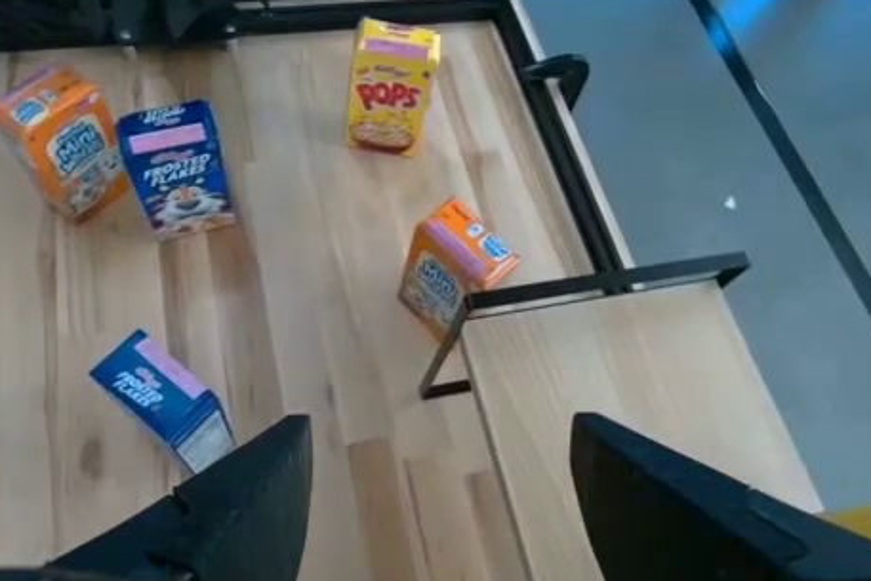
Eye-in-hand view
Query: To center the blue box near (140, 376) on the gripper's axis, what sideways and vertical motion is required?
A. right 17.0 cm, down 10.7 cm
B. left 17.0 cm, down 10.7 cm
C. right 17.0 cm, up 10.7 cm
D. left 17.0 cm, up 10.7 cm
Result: B
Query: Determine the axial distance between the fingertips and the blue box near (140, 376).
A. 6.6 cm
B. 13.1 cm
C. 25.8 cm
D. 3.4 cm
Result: C
